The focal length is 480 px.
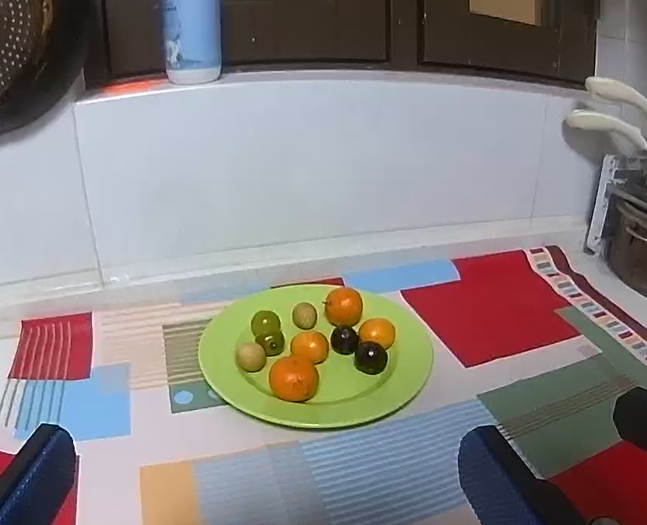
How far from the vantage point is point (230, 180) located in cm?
50.2

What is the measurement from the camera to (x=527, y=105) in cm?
58.3

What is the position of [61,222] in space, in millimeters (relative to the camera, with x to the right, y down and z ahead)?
(-276, -47, 454)

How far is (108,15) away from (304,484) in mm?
504

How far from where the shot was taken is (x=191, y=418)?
37.7 centimetres

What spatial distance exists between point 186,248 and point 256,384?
0.190 m

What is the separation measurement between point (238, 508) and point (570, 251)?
63.5cm

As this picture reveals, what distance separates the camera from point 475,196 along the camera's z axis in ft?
2.031

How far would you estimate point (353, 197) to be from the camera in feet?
1.837

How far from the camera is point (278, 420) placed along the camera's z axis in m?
0.356

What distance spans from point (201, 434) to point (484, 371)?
0.894 feet

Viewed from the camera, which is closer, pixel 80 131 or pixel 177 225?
pixel 80 131

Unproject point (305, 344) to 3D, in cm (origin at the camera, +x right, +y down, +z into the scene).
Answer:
(-1.6, 7.4, 43.2)

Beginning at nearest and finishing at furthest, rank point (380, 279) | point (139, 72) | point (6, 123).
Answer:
point (6, 123)
point (139, 72)
point (380, 279)

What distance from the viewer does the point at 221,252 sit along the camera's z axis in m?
0.534

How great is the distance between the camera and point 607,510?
0.285 meters

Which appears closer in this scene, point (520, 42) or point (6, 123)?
point (6, 123)

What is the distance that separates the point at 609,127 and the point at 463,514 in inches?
21.71

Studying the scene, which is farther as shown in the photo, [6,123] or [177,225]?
[177,225]

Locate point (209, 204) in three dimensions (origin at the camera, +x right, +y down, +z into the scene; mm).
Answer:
(-122, -63, 506)

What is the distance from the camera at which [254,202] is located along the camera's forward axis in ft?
1.714

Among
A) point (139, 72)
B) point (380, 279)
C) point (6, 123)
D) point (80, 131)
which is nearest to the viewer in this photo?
point (6, 123)

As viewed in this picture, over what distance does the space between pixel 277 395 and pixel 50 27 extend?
1.256 feet
